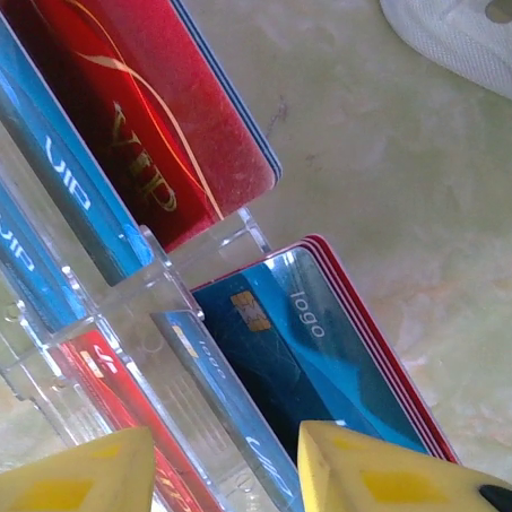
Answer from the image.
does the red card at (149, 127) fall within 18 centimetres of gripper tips Yes
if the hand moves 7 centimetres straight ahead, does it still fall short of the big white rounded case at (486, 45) Yes
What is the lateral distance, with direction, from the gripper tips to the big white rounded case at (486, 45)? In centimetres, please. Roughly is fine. 11 centimetres right
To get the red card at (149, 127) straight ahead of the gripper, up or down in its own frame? Up
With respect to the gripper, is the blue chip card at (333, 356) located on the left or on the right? Right
